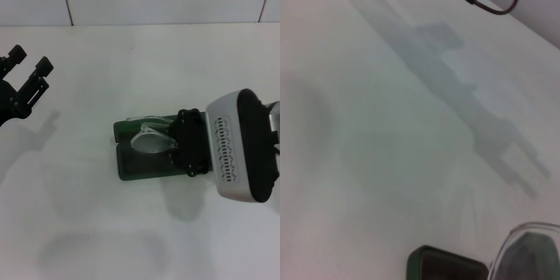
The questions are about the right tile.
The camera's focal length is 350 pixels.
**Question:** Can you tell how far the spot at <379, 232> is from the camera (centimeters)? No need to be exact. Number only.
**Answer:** 26

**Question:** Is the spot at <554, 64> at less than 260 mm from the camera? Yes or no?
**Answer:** no

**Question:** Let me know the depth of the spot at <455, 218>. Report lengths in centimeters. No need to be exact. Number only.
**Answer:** 31

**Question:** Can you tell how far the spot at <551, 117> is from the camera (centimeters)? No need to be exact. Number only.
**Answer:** 50

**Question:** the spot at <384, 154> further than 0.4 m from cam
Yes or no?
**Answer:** no

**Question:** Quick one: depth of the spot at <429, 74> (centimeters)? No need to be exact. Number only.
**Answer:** 40

